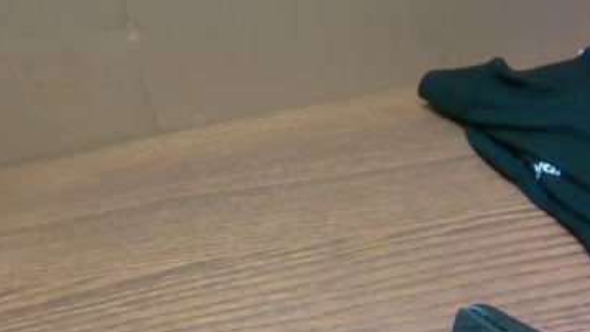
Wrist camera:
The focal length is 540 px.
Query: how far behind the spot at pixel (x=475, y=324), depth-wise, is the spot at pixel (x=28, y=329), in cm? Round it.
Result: about 27 cm
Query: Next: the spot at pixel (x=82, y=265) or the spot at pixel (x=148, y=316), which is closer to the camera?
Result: the spot at pixel (x=148, y=316)
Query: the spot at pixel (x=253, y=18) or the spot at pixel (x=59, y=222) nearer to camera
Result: the spot at pixel (x=59, y=222)
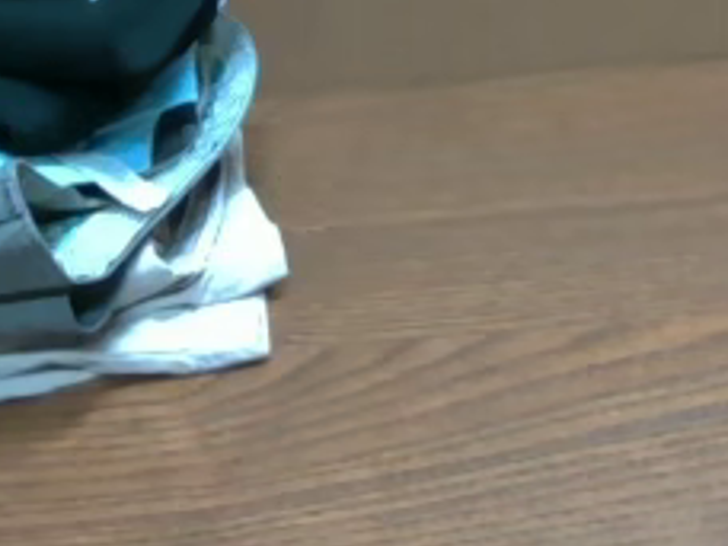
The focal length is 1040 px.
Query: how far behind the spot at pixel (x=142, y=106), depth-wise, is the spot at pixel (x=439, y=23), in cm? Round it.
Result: about 17 cm
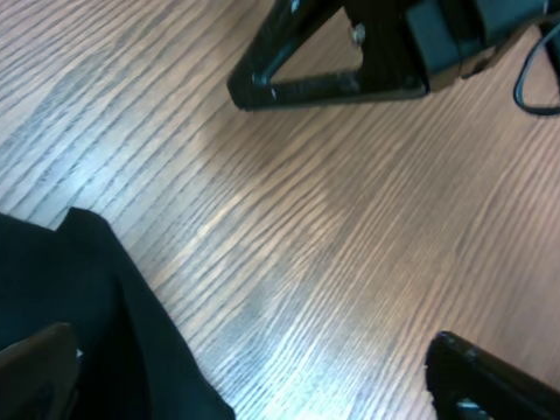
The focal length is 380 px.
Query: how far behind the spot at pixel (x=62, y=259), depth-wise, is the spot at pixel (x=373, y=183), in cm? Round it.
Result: about 10 cm
